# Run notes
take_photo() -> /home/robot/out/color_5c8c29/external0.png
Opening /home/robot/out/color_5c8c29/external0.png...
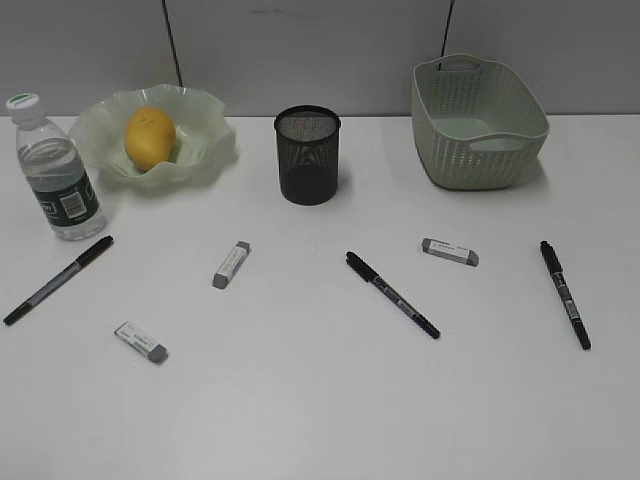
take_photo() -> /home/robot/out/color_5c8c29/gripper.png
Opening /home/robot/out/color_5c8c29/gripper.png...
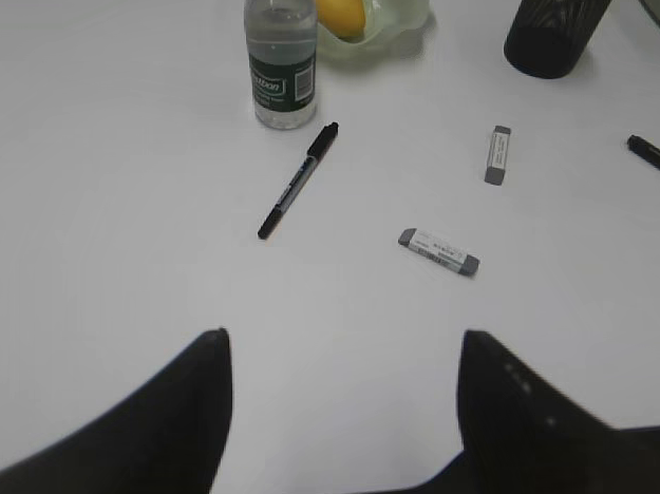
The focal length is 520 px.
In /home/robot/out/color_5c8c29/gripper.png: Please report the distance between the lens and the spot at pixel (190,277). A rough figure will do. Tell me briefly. Maybe 40 cm.
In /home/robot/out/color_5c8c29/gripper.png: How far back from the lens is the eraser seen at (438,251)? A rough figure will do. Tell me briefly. It's about 41 cm away.
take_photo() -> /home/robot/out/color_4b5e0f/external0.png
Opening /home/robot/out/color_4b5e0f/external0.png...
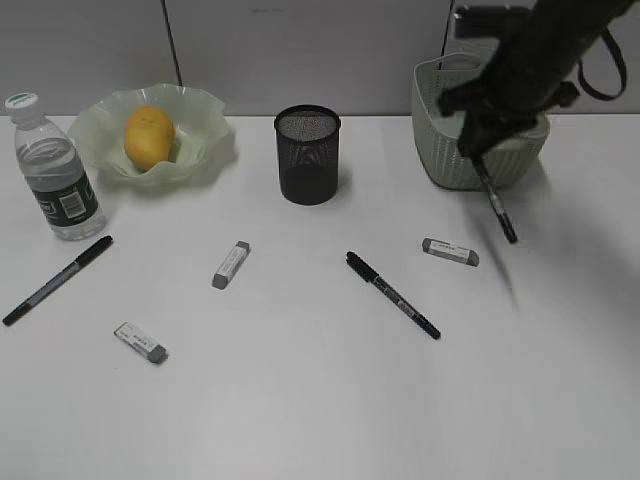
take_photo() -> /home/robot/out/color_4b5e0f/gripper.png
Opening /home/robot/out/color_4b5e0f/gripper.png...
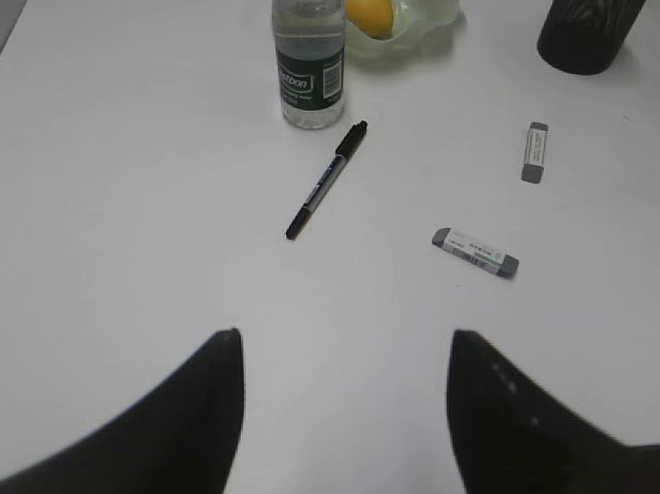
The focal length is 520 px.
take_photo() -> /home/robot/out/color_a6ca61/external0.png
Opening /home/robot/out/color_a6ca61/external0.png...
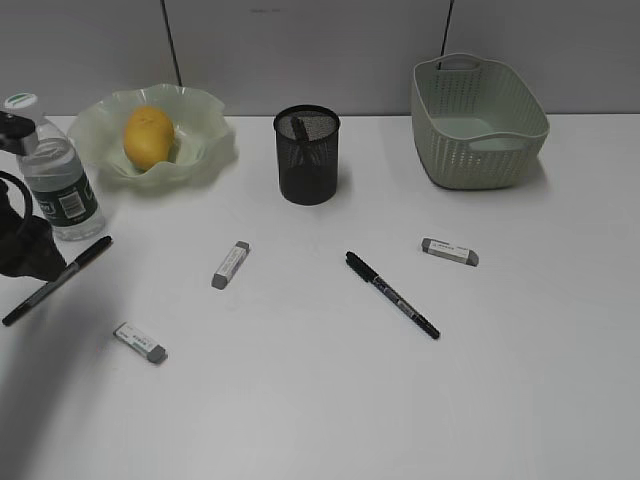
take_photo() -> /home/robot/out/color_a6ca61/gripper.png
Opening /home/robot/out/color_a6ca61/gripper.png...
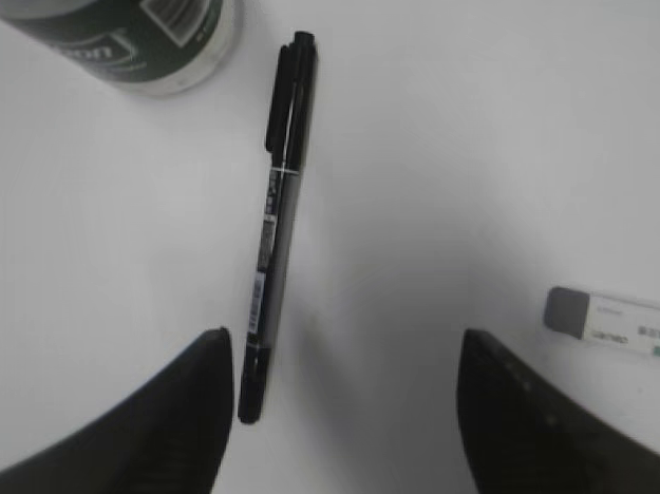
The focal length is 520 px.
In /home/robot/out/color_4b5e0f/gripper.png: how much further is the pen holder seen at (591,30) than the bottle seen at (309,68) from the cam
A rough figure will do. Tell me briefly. Depth difference is 7 cm.
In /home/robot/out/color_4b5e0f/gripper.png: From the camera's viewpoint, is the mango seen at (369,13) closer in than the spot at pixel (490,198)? nope
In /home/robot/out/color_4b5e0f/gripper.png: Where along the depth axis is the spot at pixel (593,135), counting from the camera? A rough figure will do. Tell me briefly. It's roughly 48 cm from the lens.
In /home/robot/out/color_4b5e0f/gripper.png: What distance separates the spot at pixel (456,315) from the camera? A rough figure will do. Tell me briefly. The spot at pixel (456,315) sits about 37 cm away.
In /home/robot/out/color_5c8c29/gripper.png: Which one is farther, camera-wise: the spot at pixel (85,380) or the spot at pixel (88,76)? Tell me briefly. It's the spot at pixel (88,76).
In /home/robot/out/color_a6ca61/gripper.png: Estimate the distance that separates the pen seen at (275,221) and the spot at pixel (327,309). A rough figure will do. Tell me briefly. Around 4 cm, point to point.
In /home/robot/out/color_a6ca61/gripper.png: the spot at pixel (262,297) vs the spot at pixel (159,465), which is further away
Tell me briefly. Looks like the spot at pixel (262,297).
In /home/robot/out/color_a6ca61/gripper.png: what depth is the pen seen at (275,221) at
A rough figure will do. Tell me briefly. Estimated at 18 cm.
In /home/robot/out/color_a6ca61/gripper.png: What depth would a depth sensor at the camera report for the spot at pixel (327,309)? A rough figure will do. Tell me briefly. 19 cm, roughly.
